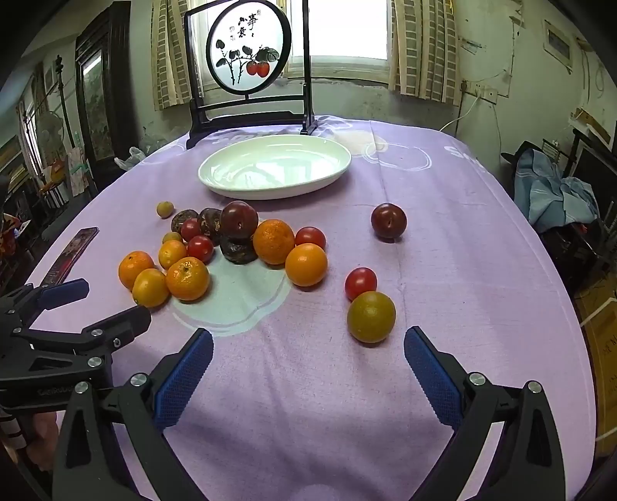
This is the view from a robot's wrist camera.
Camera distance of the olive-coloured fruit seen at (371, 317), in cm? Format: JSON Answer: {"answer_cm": 16.0}
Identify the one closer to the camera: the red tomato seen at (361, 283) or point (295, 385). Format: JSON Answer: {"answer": "point (295, 385)"}
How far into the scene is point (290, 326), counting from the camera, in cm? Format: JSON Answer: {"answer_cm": 19.0}
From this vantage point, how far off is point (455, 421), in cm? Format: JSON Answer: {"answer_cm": 5.5}
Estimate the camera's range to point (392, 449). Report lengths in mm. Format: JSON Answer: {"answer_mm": 115}
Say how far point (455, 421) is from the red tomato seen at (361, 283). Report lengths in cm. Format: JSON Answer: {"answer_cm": 14.3}
